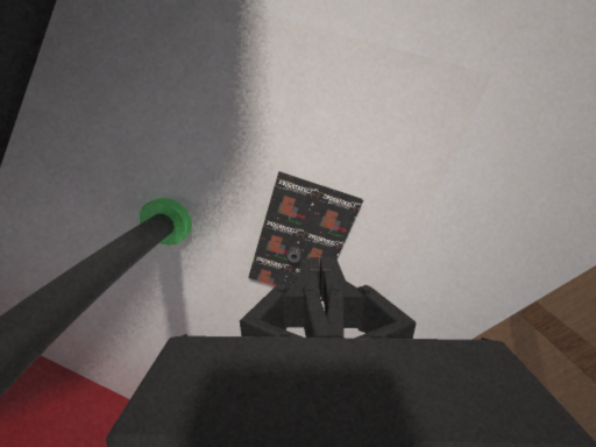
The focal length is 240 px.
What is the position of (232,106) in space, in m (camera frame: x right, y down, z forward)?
(-0.103, -0.184, 0.374)

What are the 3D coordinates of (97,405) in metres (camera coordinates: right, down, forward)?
(-0.532, 0.483, 0.630)

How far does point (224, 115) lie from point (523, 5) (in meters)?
0.43

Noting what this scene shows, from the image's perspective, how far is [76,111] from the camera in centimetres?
38.8

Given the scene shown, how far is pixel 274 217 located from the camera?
431 mm

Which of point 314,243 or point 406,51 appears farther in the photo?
point 314,243

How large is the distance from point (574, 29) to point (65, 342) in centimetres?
114.9

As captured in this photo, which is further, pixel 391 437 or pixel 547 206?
pixel 547 206

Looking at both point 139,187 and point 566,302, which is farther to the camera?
point 566,302

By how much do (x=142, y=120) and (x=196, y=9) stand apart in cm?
18.0

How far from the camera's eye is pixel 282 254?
1.512 ft

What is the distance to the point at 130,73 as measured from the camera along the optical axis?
363mm

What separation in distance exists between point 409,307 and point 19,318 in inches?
22.57

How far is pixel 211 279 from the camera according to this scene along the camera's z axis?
50.7 centimetres

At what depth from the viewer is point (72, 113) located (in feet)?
1.28

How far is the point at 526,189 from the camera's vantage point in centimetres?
40.4

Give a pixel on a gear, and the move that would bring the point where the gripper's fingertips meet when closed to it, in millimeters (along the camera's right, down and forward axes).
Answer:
[293,254], offset (-22, 24, 278)

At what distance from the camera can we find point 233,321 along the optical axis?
55.0cm

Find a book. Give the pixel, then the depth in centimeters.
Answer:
[302, 227], 43.7 centimeters
